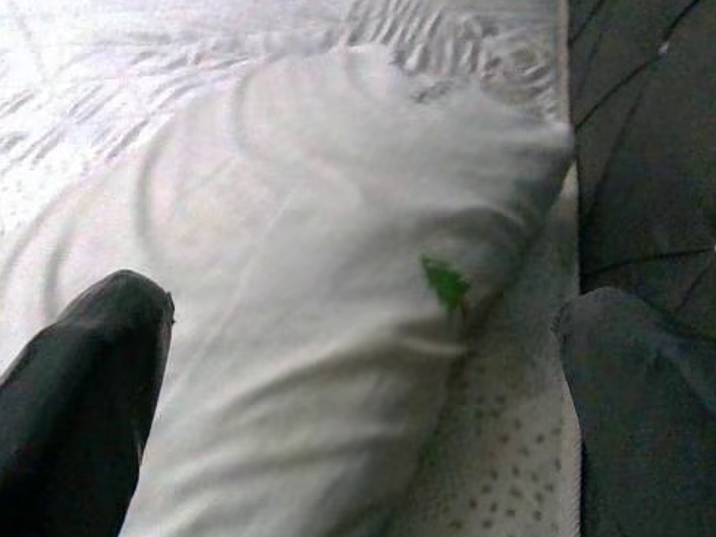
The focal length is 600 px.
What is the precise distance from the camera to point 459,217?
0.446 m

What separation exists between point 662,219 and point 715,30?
6.13 inches

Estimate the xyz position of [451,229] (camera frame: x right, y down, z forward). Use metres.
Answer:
(0.067, -0.027, 0.437)

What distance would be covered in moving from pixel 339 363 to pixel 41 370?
0.275m

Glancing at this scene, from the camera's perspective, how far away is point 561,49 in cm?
101.0

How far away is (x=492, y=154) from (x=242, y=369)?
306 millimetres

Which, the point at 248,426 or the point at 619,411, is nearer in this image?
the point at 619,411

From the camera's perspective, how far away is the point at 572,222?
0.688 m

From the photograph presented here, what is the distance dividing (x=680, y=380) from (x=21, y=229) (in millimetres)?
408

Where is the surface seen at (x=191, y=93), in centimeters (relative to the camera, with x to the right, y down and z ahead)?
(-21.6, -22.7, 77.0)

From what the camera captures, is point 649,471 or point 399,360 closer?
point 649,471

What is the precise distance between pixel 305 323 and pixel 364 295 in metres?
0.046

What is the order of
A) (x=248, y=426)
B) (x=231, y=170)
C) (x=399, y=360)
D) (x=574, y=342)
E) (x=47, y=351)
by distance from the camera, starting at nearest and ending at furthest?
(x=47, y=351) → (x=574, y=342) → (x=248, y=426) → (x=399, y=360) → (x=231, y=170)

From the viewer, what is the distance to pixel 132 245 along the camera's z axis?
0.357 metres

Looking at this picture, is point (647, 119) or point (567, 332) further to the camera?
point (647, 119)

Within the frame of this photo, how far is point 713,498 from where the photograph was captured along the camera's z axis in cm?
6.8

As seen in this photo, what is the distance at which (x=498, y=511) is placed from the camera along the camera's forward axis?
0.448m

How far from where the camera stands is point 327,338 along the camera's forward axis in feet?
1.122

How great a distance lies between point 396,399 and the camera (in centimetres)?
35.6

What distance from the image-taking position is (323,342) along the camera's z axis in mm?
339

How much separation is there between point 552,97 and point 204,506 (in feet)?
2.648

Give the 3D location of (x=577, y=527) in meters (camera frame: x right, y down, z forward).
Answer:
(0.162, 0.192, 0.450)

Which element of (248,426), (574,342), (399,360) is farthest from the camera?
(399,360)
